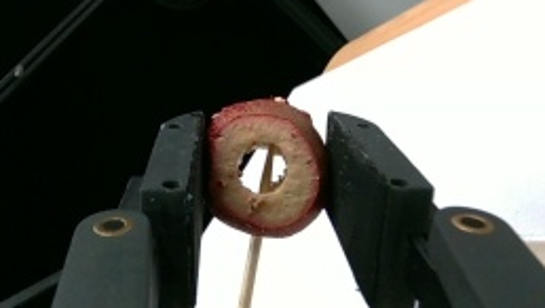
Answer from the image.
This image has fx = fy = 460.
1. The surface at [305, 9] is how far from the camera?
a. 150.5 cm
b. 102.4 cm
a. 150.5 cm
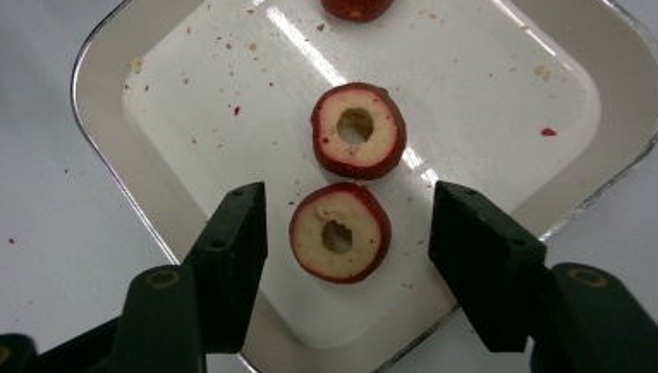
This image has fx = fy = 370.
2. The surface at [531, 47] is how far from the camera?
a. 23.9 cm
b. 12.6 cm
b. 12.6 cm
